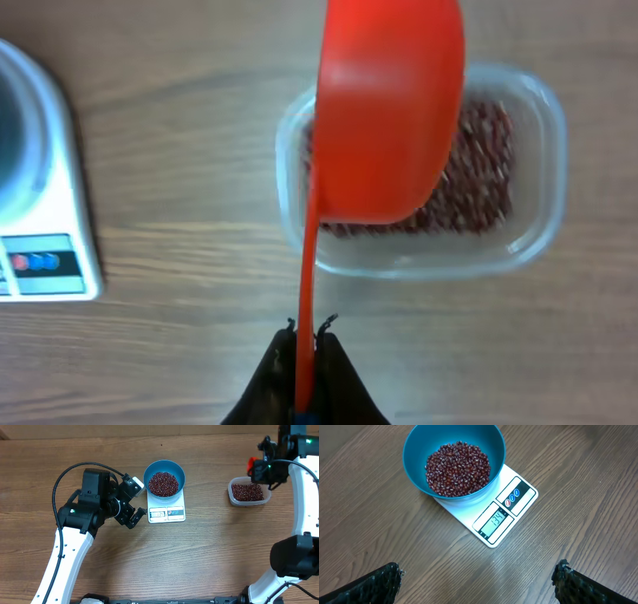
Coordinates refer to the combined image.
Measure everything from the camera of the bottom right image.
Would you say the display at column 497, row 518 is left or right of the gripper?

right

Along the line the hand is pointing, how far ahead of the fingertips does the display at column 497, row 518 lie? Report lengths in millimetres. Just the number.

209

